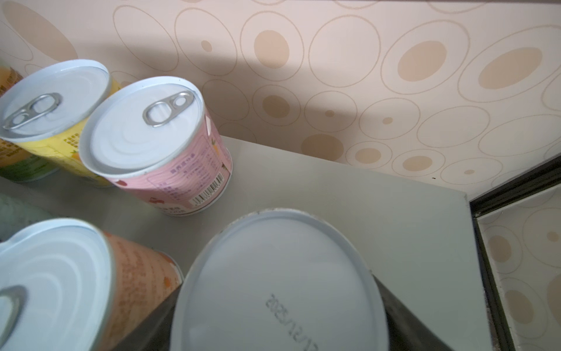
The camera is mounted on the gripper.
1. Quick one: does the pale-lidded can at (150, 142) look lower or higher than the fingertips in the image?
Higher.
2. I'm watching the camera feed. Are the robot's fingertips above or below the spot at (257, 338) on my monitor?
Above.
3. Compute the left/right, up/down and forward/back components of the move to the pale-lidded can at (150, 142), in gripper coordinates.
7.4 centimeters to the left, 5.2 centimeters up and 4.8 centimeters forward.
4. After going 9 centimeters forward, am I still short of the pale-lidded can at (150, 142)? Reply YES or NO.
NO.
